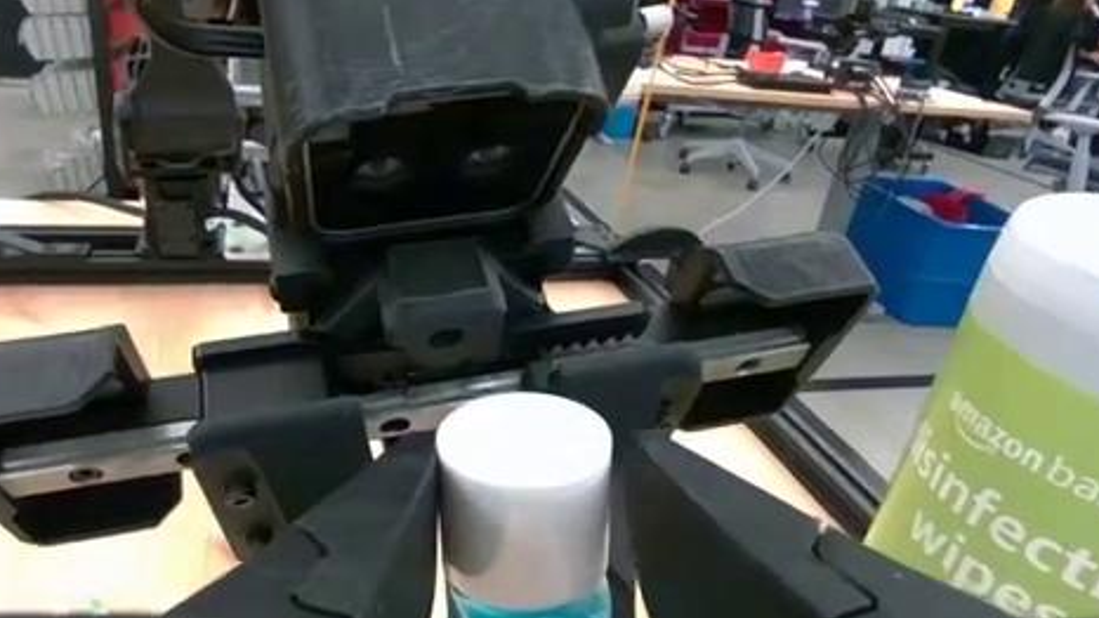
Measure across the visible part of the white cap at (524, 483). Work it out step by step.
True size ~ 2.9 cm
Opposite edges: (524, 392), (524, 609)
Size in the image = 609 - 392 = 217 px
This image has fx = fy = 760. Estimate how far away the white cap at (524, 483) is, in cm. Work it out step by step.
Distance from the camera = focal length * true size / size in the image = 760 * 2.9 / 217 = 10.2 cm
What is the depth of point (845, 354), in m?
2.471
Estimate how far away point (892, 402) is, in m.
2.225
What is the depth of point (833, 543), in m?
0.070
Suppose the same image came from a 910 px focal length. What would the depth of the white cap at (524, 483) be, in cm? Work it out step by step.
Distance from the camera = focal length * true size / size in the image = 910 * 2.9 / 217 = 12.2 cm
